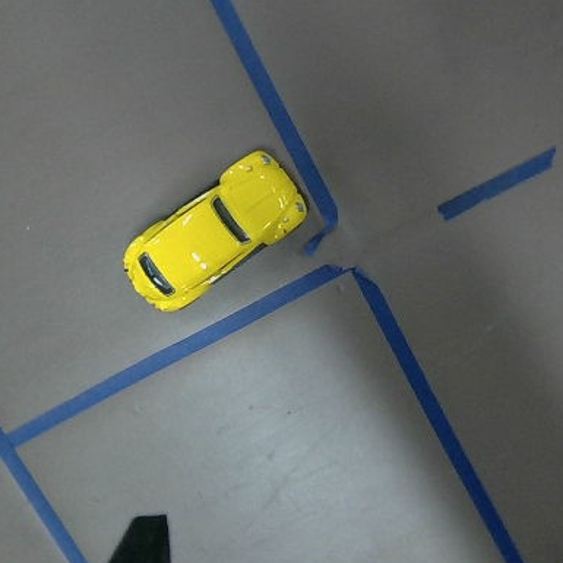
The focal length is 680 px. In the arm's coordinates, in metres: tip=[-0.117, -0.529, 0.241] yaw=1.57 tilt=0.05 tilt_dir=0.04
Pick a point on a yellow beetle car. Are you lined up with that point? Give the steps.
Yellow beetle car: pixel (255, 203)
Spot straight below the gripper: (345, 311)
Gap right in the picture ≈ -0.049 m
Gap up in the picture ≈ 0.065 m
Picture right, in the arm's axes = (cos(yaw), sin(yaw)) = (cos(1.57), sin(1.57)) = (0.001, 1.000)
Picture up, in the arm's axes = (-sin(yaw), cos(yaw)) = (-1.000, 0.001)
Move = gap right * picture right + gap up * picture up = -0.049 * (0.001, 1.000) + 0.065 * (-1.000, 0.001) = (-0.065, -0.049) m
Goal = tip + move = (-0.117, -0.529) + (-0.065, -0.049) = (-0.182, -0.578) m
Distance to move = sqrt((-0.065)^2 + (-0.049)^2) = 0.081 m
Lined up (within 0.02 m)? 0.081 >= 0.02, so no
